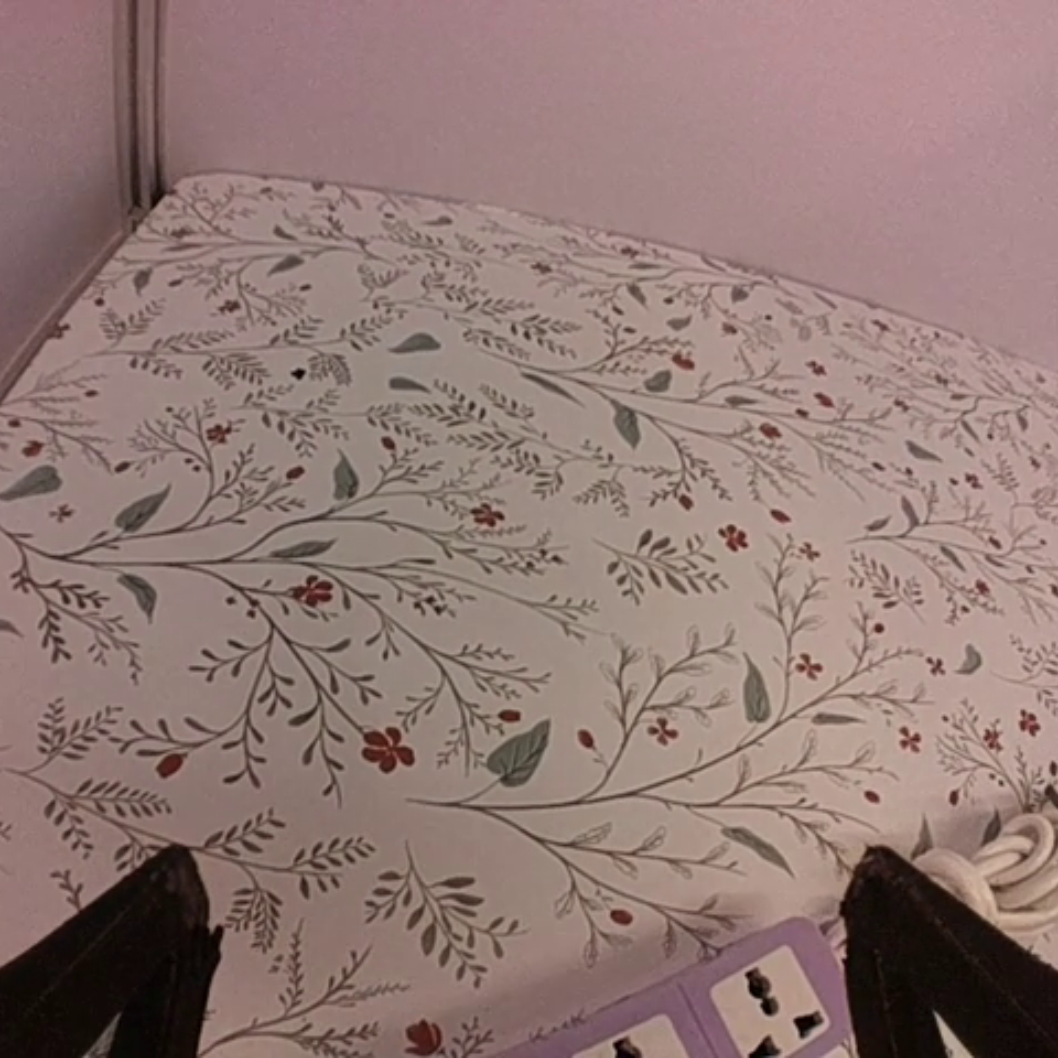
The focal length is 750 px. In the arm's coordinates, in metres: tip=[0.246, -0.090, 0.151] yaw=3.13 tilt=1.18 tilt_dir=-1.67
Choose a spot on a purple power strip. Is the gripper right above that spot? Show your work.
Purple power strip: pixel (704, 1012)
Going straight down, the gripper lands at: (418, 1001)
Gap right in the picture ≈ 0.084 m
Gap up in the picture ≈ -0.006 m
Picture right, in the arm's axes = (cos(yaw), sin(yaw)) = (cos(3.13), sin(3.13)) = (-1.000, 0.012)
Picture up, in the arm's axes = (-sin(yaw), cos(yaw)) = (-0.012, -1.000)
Move = gap right × picture right + gap up × picture up = 0.084 × (-1.000, 0.012) + (-0.006) × (-0.012, -1.000) = (-0.084, 0.007) m
New position = tip + move = (0.246, -0.090) + (-0.084, 0.007) = (0.162, -0.083) m
Length of the move = √((-0.084)² + 0.007²) = 0.084 m
Lined up (within 0.02 m)? 0.084 ≥ 0.02, so no
